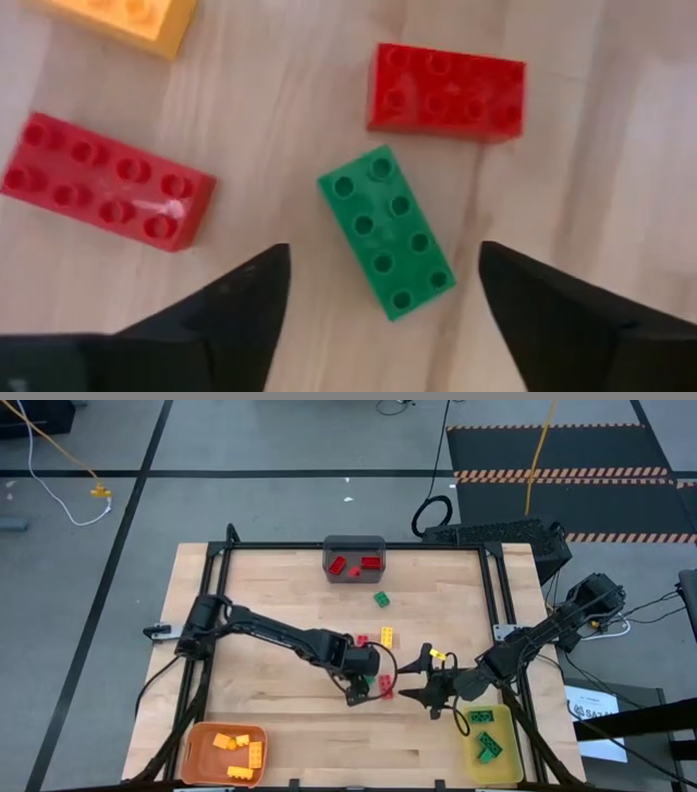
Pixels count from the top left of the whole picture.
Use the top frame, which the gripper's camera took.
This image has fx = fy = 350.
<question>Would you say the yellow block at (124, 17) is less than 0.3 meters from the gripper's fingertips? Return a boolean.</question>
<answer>true</answer>
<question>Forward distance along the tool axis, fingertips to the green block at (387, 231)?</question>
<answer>2.8 centimeters</answer>
